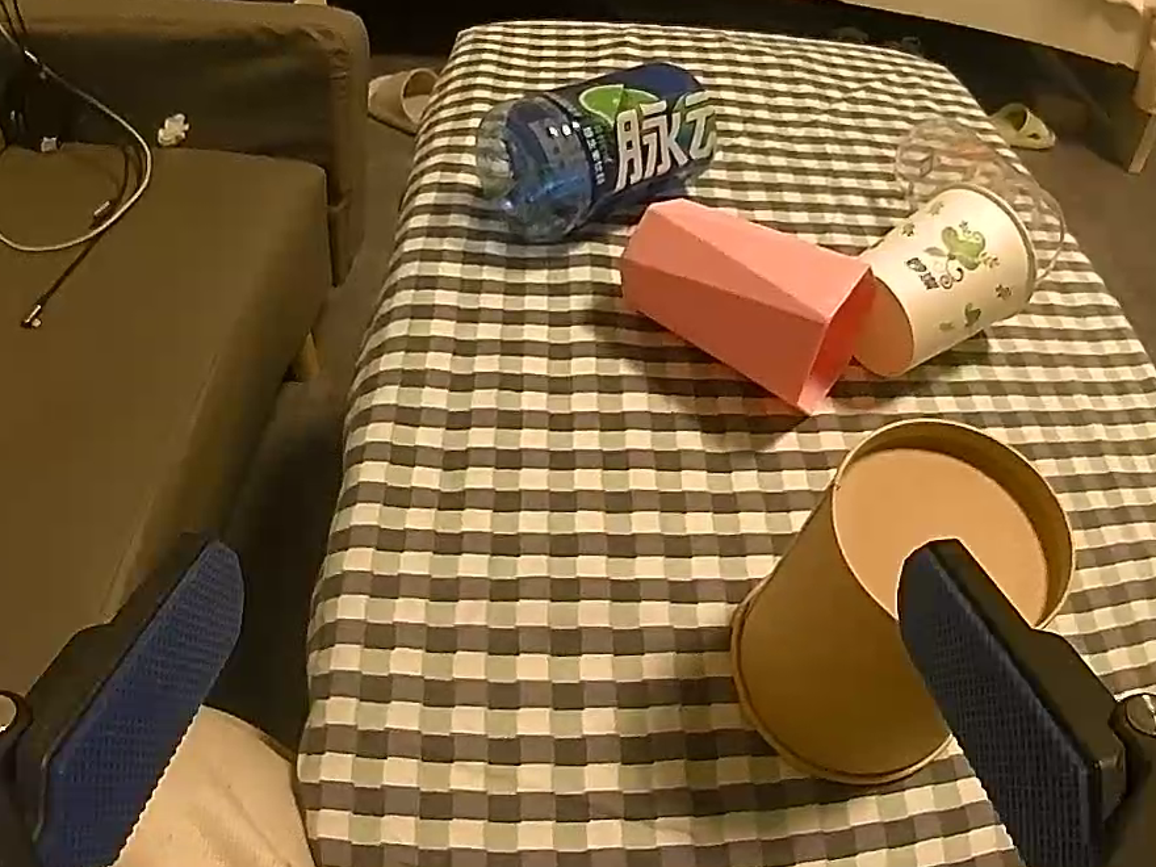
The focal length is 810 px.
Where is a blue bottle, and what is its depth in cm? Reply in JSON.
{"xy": [565, 159], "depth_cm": 36.0}
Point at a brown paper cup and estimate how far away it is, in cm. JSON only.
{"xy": [828, 681], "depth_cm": 19.1}
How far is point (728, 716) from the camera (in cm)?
23.0
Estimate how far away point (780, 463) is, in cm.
30.6
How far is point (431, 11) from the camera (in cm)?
169.9
